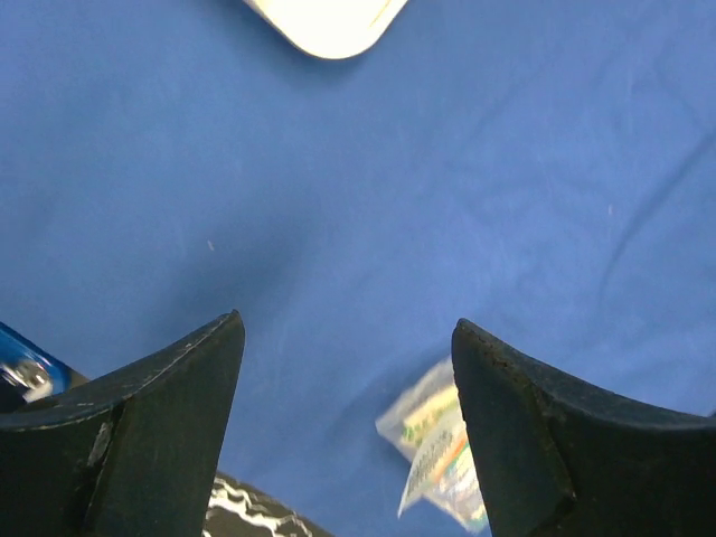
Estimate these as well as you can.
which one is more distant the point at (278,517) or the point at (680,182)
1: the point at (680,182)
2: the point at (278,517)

2

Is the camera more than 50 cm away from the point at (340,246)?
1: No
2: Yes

1

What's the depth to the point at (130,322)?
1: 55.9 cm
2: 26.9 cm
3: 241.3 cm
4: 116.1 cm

2

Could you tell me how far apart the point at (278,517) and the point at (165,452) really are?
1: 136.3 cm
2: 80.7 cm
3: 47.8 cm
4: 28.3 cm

4

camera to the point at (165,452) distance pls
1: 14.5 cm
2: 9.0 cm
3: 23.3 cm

2

